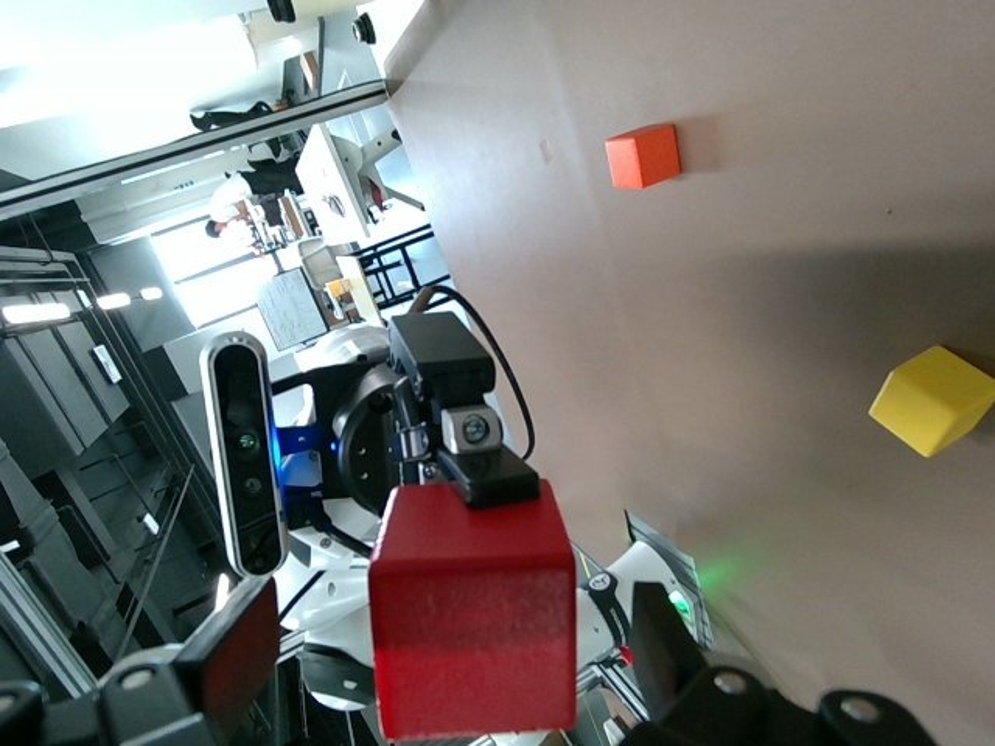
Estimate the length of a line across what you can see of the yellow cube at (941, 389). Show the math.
Real size ≈ 6.7 cm
Opposite edges: (902, 440), (964, 360)
Size in the image = sqrt((964 - 902)^2 + (440 - 360)^2) = 101 px
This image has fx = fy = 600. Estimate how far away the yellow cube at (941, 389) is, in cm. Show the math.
Depth = focal length * real size / size in the image = 600 * 6.7 / 101 = 39.8 cm
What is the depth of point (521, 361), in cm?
127.1
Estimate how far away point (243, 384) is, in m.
0.261
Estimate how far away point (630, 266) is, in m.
0.743
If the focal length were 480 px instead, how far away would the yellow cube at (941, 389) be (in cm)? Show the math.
Depth = focal length * real size / size in the image = 480 * 6.7 / 101 = 31.8 cm
